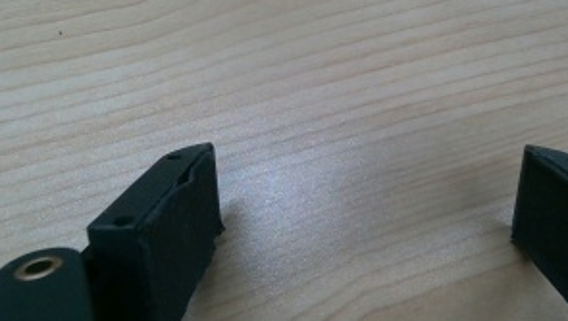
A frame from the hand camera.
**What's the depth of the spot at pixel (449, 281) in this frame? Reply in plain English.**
Somewhere near 9.6 cm.

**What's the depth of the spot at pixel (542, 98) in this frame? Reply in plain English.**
Somewhere near 11.6 cm.

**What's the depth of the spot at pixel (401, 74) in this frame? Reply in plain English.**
Somewhere near 12.4 cm.

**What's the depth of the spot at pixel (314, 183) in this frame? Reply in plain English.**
Somewhere near 11.0 cm.

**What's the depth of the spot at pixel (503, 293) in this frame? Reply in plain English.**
Somewhere near 9.4 cm.

